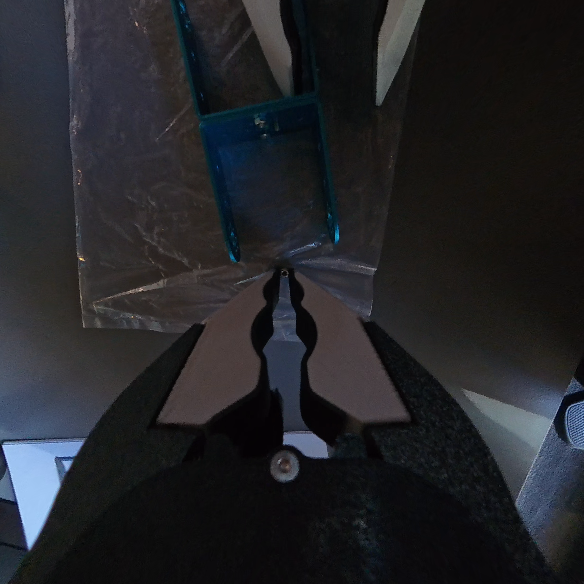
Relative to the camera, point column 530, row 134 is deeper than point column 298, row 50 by 0.03 m.
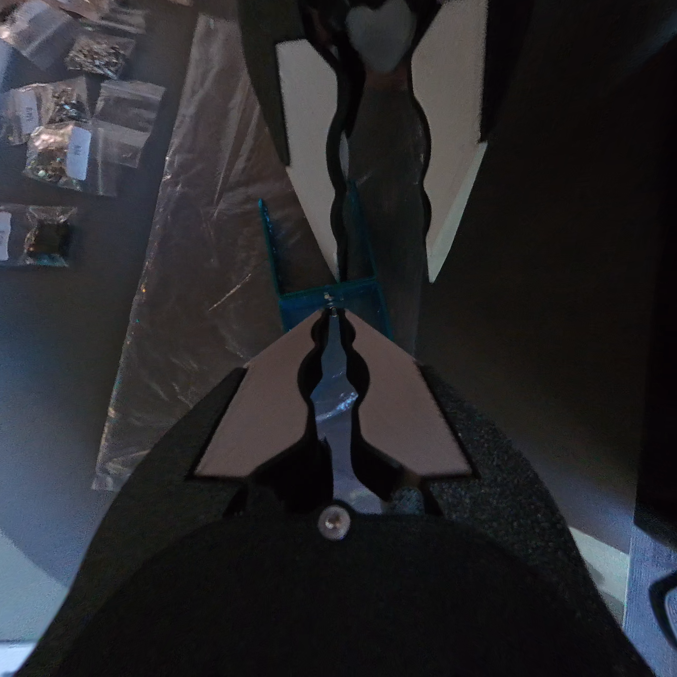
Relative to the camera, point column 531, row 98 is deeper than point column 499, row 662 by 0.16 m.
